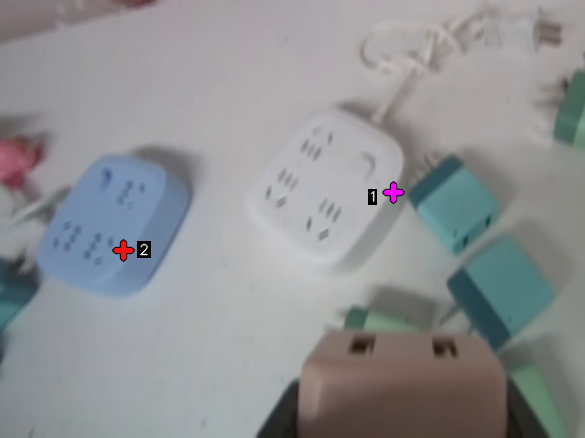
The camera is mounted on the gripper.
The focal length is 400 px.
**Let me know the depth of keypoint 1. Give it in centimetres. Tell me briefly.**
24.9 cm or so.

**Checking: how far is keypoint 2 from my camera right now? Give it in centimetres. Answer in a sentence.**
It's 33.5 cm away.

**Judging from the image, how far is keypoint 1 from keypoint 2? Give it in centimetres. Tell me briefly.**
About 20.2 cm.

